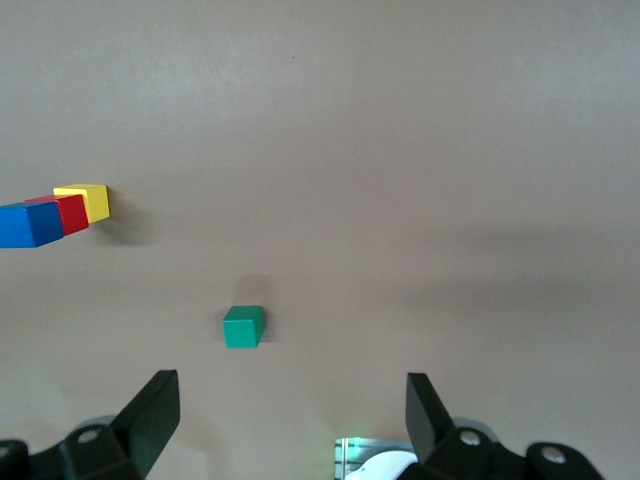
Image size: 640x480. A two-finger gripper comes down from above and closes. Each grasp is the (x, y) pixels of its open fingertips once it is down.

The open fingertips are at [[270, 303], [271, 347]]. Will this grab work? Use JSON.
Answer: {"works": false, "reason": "misses"}

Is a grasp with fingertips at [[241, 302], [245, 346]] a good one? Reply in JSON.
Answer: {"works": true}

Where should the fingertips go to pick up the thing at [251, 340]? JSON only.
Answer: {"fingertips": [[220, 311], [269, 337]]}

